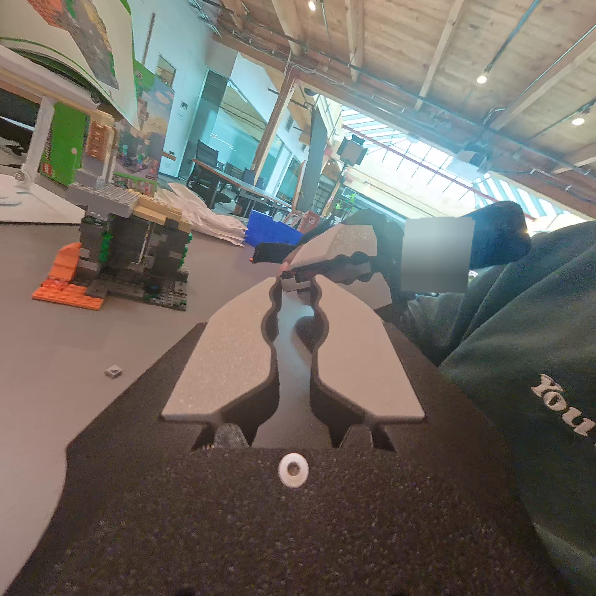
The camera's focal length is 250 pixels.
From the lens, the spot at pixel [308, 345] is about 376 mm away.
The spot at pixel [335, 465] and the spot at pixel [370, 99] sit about 5884 mm from each other.
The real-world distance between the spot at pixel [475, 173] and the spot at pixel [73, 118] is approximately 5177 mm.
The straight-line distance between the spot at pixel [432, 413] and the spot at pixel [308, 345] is 315 mm.
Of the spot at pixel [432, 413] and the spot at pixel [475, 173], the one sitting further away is the spot at pixel [475, 173].
